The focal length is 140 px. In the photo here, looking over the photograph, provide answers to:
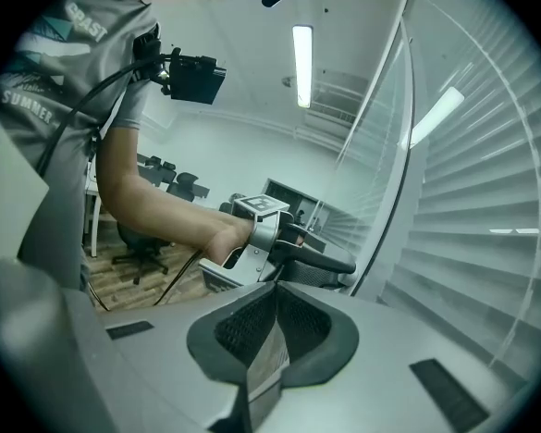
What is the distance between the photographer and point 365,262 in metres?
0.165

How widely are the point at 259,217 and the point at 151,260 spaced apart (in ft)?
7.002

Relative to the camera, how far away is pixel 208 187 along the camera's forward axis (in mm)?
3505

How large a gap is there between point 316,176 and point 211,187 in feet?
8.732

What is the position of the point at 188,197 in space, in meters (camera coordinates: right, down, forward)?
(-1.004, -0.229, 1.568)

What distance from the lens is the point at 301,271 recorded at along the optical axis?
0.646 feet

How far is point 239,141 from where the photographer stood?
336.0 cm

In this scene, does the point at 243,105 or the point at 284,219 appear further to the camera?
the point at 243,105

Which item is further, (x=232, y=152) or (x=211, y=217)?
(x=232, y=152)

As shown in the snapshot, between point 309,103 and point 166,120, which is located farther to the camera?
point 166,120

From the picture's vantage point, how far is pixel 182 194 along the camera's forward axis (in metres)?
1.596

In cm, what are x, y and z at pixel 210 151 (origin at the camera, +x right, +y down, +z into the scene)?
(-167.3, -179.4, 350.6)

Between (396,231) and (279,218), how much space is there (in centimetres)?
17.1

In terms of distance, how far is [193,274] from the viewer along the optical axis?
1.819 metres

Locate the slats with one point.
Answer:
[499, 213]

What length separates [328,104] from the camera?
196.9cm

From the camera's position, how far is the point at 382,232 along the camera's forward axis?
156mm

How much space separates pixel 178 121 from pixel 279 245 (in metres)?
5.769
